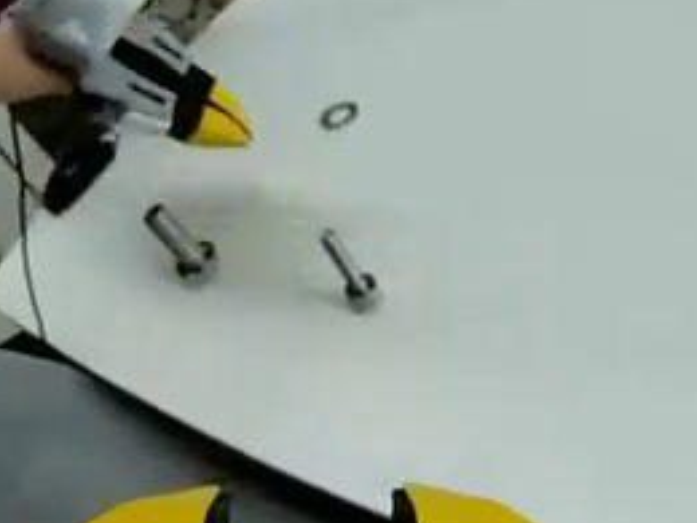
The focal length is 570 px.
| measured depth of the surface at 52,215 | 0.610 m |
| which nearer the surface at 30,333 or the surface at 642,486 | The surface at 642,486 |
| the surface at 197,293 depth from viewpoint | 0.410 m |
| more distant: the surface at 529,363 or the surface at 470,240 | The surface at 470,240 |
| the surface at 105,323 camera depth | 0.434 m |
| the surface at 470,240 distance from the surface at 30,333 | 0.412 m |
